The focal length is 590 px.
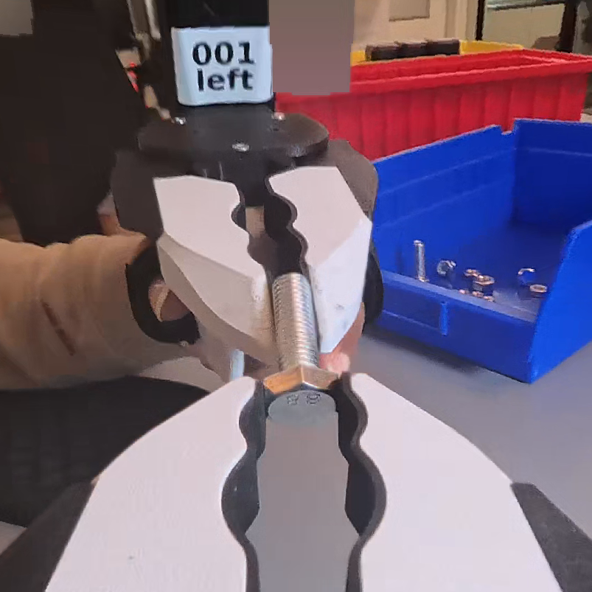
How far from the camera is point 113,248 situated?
36.2 centimetres

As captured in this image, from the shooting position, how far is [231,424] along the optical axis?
107 millimetres

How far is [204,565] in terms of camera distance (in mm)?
74

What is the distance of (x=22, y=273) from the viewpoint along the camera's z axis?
0.39 metres

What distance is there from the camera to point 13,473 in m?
0.30

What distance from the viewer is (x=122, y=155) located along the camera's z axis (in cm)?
23.4

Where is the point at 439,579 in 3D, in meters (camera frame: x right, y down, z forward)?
(0.019, 0.037, 0.072)

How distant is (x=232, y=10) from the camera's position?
0.790ft

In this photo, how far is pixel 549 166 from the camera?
2.017 ft

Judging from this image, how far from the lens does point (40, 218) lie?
3.805 feet
